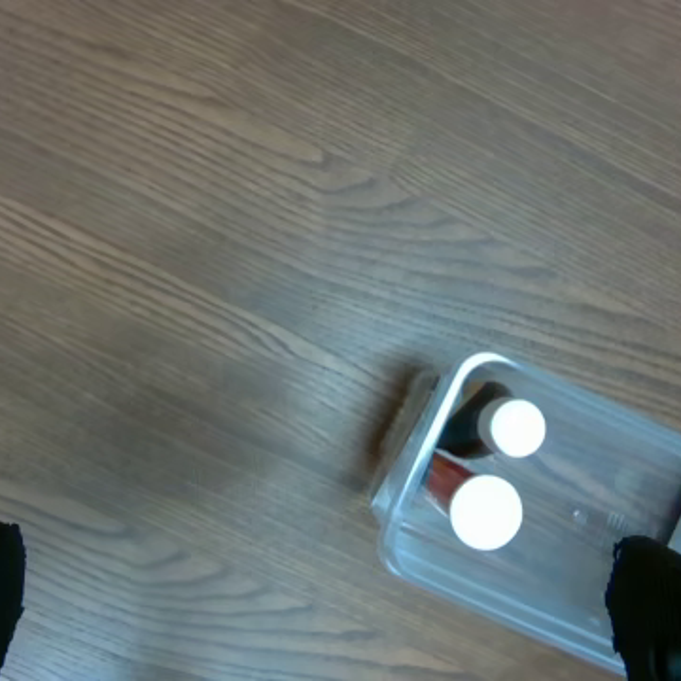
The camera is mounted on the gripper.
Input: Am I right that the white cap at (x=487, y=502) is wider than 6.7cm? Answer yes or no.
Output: no
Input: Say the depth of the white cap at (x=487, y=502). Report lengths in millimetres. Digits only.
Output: 284
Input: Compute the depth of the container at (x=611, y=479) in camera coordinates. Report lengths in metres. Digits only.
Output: 0.440
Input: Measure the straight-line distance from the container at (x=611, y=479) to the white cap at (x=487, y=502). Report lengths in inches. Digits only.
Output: 8.2
